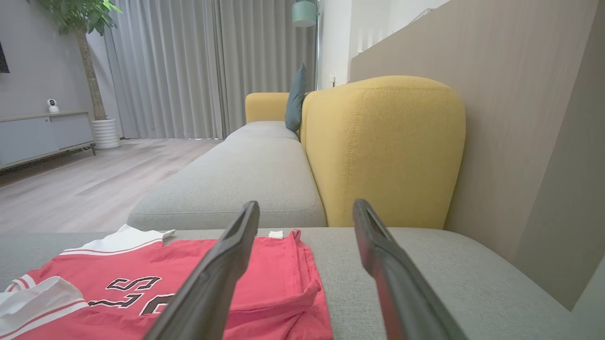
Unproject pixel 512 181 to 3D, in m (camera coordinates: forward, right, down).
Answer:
(0.454, 0.420, -0.014)

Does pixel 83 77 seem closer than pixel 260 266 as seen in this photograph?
No

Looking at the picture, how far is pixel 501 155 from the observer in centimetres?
47.8

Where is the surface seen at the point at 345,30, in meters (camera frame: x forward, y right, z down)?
(1.723, 0.319, -1.185)

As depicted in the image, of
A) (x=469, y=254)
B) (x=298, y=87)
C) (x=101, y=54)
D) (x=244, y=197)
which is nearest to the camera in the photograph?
(x=469, y=254)

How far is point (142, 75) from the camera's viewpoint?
10.823 ft

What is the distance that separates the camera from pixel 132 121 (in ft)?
11.504

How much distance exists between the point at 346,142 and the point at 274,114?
240.9 cm

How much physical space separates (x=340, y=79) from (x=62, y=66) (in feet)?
10.120

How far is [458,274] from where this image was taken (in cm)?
35.4

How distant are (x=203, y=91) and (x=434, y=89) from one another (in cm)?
361.8

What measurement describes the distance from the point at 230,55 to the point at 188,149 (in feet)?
5.062

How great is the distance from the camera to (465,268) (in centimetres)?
36.7

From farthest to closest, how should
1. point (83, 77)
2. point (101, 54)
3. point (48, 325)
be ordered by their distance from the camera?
point (101, 54) > point (83, 77) > point (48, 325)

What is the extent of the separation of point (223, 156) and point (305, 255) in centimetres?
82.2

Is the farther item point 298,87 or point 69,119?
point 69,119

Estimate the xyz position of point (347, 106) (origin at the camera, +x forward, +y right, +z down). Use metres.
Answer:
(0.552, 0.107, -0.197)

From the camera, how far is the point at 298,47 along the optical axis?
3.333 metres

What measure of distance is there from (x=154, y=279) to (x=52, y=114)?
9.390 ft

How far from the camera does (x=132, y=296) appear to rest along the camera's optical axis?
29.2 centimetres

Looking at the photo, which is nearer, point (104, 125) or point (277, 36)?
point (104, 125)

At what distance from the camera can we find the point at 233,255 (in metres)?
0.083

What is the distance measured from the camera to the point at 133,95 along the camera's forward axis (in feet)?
11.099
